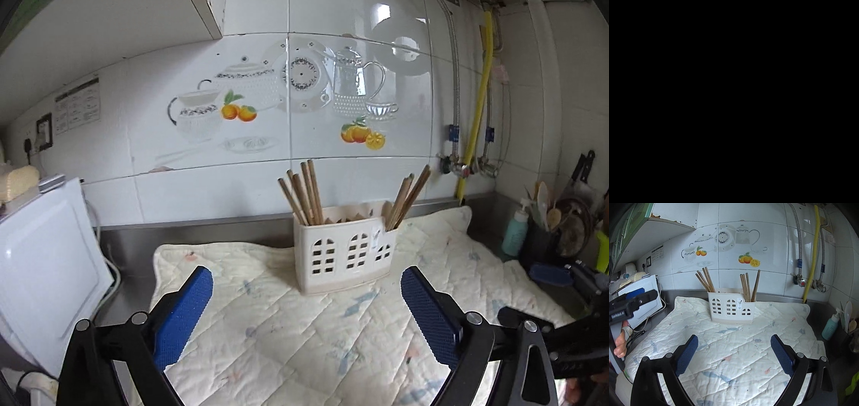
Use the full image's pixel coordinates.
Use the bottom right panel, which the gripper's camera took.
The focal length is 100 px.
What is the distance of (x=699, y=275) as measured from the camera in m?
0.321

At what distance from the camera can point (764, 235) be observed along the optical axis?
321 mm

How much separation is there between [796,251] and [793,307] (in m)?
0.281

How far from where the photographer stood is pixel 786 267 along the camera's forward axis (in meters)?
0.367

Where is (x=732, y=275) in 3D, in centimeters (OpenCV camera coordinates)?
(-0.8, -16.5, 44.4)

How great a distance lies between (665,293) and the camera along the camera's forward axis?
0.574m

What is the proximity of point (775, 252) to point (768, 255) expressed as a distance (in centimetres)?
3.8

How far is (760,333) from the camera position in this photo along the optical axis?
1.187 ft

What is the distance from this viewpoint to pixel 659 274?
526mm

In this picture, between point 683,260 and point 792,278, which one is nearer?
point 792,278

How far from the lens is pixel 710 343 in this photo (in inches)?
12.50

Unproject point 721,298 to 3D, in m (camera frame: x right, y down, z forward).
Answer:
(-0.049, -0.040, 0.372)

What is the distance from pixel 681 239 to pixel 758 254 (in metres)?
0.441

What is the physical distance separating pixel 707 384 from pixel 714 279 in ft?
1.478

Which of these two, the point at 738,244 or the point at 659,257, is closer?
the point at 738,244

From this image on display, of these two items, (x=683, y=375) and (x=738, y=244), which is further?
(x=738, y=244)

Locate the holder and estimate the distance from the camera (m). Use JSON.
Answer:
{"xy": [731, 307], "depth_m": 0.386}

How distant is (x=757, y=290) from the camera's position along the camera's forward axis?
17.93 inches
